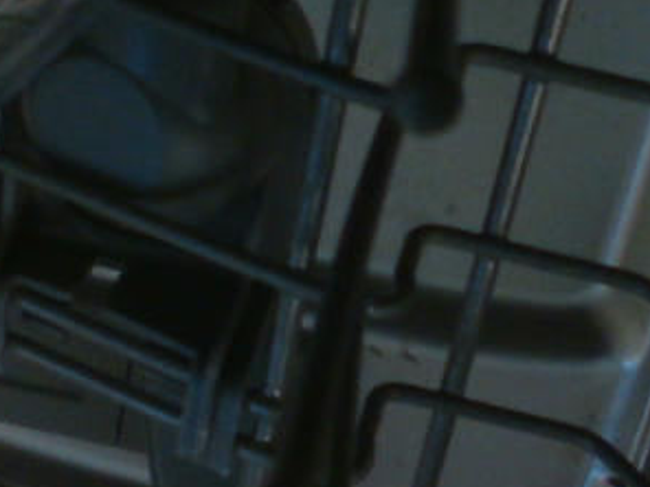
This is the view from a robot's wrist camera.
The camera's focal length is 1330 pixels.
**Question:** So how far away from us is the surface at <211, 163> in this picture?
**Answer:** 201 mm

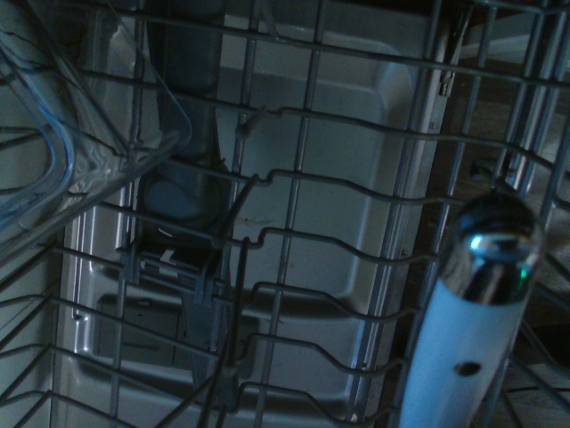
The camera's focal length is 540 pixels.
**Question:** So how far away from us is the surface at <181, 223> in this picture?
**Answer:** 267 mm

